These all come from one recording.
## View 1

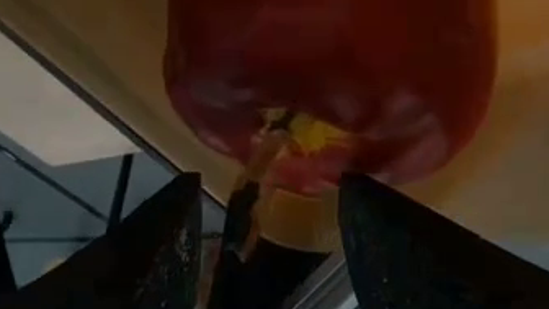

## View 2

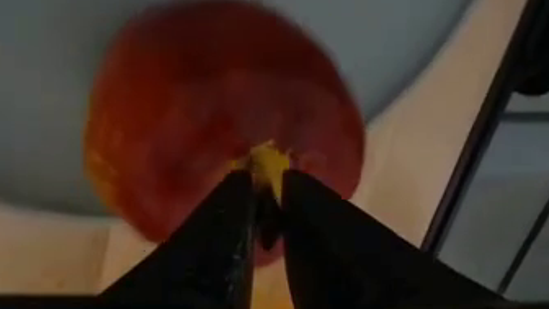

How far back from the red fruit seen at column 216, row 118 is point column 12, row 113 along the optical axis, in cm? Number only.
5.1
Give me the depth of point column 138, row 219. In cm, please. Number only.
12.7
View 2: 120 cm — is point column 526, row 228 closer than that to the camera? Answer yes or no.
no
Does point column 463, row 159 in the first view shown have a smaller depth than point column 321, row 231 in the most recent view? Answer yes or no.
no
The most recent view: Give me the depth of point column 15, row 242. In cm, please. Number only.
20.0
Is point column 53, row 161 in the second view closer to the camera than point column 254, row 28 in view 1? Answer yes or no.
no
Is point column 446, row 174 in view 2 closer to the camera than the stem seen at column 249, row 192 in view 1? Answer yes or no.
no
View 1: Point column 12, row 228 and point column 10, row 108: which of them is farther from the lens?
point column 12, row 228
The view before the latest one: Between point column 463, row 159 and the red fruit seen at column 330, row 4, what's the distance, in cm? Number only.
10.4
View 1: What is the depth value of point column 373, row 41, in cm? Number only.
9.1
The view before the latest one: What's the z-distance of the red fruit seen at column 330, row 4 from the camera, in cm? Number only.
8.9
